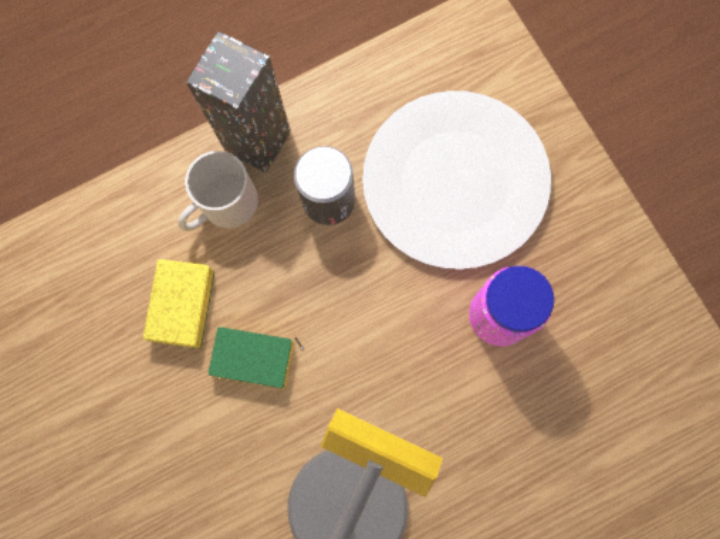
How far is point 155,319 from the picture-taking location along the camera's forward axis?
89.1 cm

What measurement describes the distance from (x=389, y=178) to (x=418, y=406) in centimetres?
31.3

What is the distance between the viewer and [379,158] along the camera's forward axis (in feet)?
3.135

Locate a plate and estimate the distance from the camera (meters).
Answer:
(456, 179), 0.957 meters

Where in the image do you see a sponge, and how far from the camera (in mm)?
[250,358], 885 mm

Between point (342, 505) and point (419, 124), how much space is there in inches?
20.59

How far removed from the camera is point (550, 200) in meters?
0.952

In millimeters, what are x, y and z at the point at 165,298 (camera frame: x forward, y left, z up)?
(897, 256, -38)

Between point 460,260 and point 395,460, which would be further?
point 460,260

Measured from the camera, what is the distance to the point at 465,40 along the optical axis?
3.300 feet

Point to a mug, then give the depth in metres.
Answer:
(219, 189), 0.962 metres

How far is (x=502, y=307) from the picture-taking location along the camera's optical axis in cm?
78.6

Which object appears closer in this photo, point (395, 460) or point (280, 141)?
point (395, 460)

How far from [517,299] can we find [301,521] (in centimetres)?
38.3

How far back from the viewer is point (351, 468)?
86.4cm

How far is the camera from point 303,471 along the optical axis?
86.5cm

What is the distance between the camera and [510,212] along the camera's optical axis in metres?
0.941

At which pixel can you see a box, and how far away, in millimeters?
(240, 101), 768 millimeters

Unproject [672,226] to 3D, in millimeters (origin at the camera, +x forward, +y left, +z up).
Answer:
(1853, -828, 114)

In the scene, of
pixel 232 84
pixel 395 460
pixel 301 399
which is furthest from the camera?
pixel 301 399

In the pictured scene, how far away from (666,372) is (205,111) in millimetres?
675
